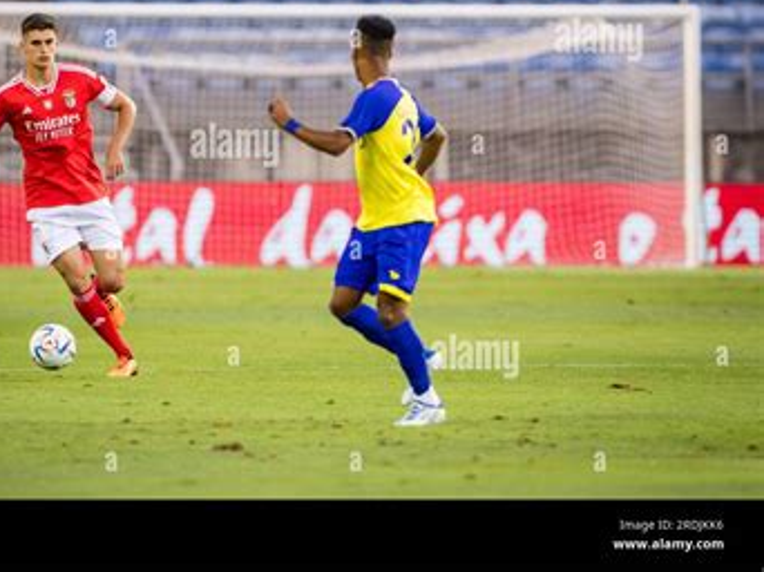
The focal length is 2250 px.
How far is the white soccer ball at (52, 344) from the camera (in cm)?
1308.6
